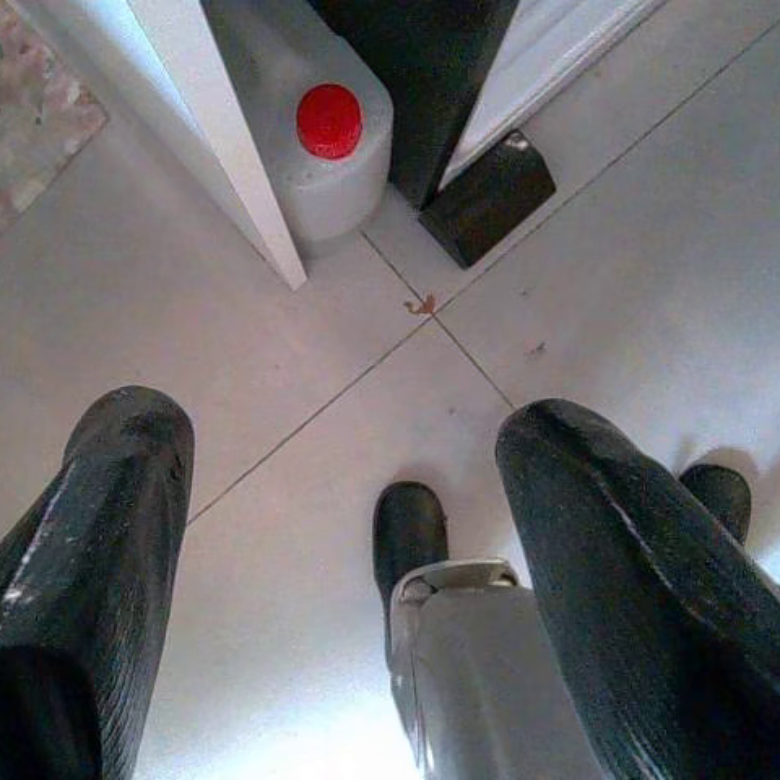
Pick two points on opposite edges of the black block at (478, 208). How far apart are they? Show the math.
True size ≈ 12.5 cm
Edge pixels: (439, 244), (541, 154)
Size in pixels = √((541 − 439)² + (244 − 154)²) = 136 px
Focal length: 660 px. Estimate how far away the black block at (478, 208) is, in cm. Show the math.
Depth = focal length × true size / size in pixels = 660 × 12.5 / 136 = 60.7 cm
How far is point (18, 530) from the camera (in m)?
0.067
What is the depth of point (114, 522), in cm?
6.6
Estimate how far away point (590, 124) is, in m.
0.629
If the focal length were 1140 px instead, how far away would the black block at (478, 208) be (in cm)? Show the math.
Depth = focal length × true size / size in pixels = 1140 × 12.5 / 136 = 104.8 cm
